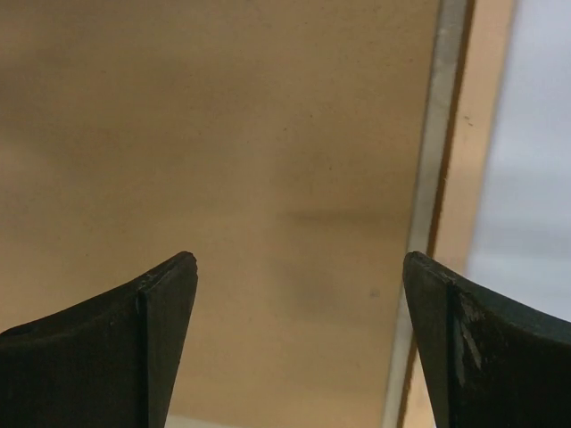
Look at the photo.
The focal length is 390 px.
> State how much farther from the camera the spot at [332, 344] is than the spot at [57, 335].
(1) 4.2 cm
(2) 6.3 cm
(3) 9.5 cm
(4) 14.2 cm
4
> How far does the camera sit from the thin pale strip at pixel [432, 177]?
(1) 9.2 cm
(2) 18.6 cm
2
> distance from camera to the spot at [157, 329]?
(1) 6.2 cm
(2) 11.0 cm
(3) 3.5 cm
2
> What's the z-distance of the spot at [237, 37] from the camera?
(1) 19.1 cm
(2) 30.8 cm
(3) 11.9 cm
1
> So is the spot at [64, 275] further from the camera than 20 cm, would you say?
(1) Yes
(2) No
1
> Compute the depth of the spot at [506, 32] in camera coordinates.
(1) 15.3 cm
(2) 32.4 cm
(3) 7.2 cm
(4) 3.4 cm
1
> Estimate how far from the lens the spot at [409, 396] is.
(1) 12.4 cm
(2) 19.6 cm
(3) 31.0 cm
(4) 48.9 cm
2
